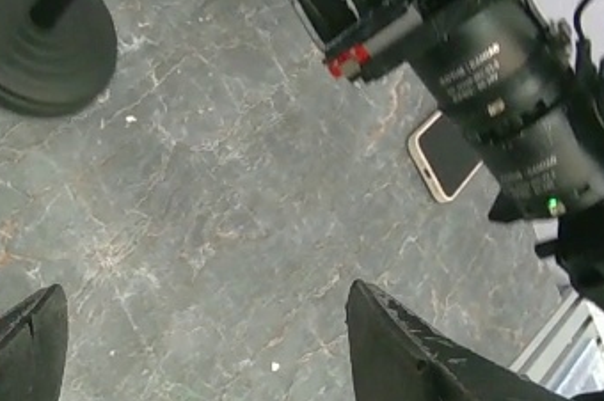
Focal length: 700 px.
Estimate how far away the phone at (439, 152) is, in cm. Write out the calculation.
Real size ≈ 8.1 cm
Endpoints: (421, 124), (463, 188)
Size in the image = √((463 - 421)² + (188 - 124)²) = 77 px
Distance = focal length × real size / size in the image = 700 × 8.1 / 77 = 73.6 cm
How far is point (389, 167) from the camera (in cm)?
65.3
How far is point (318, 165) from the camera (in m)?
0.586
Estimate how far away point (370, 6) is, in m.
0.320
